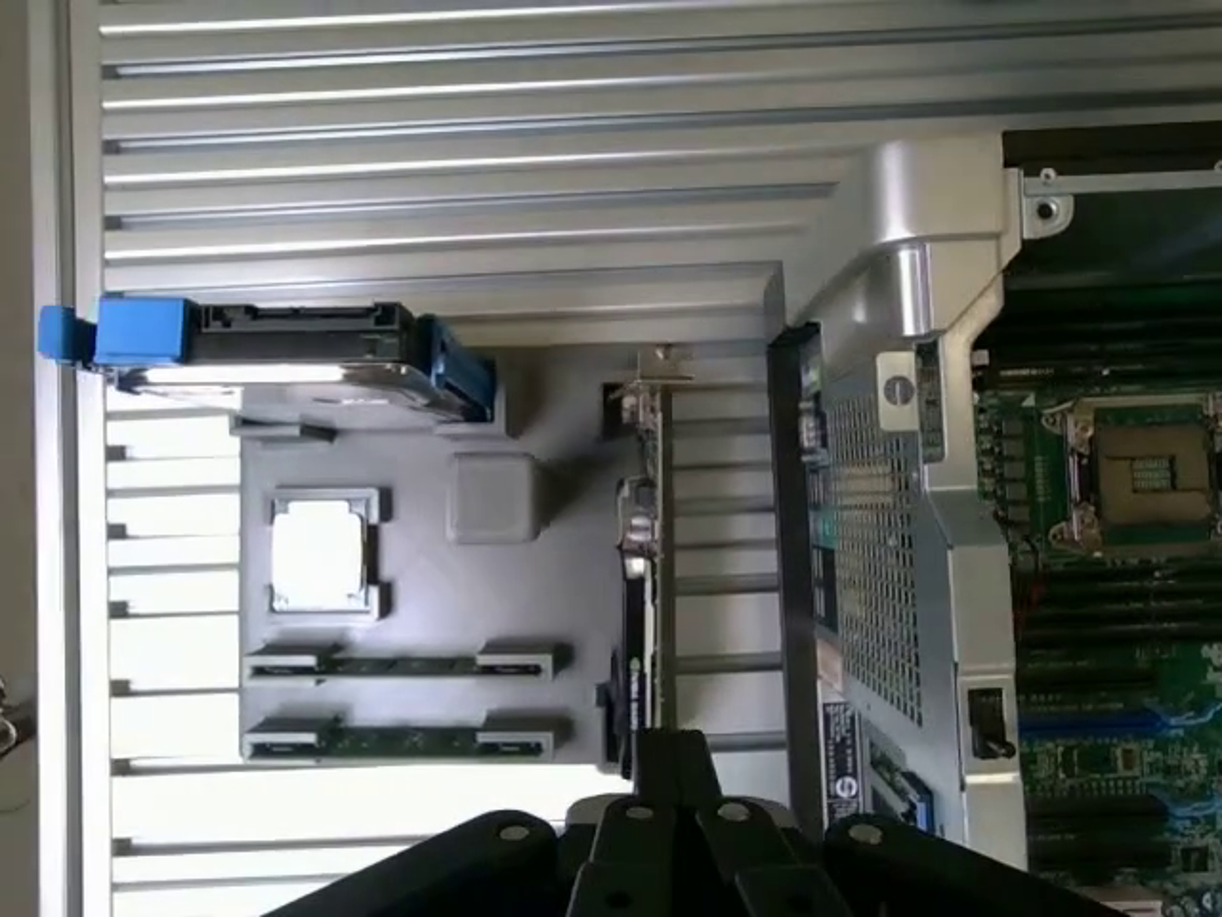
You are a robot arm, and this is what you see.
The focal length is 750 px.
the square silver processor measured width - 1.9 in.
the square silver processor depth estimate - 14.2 in.
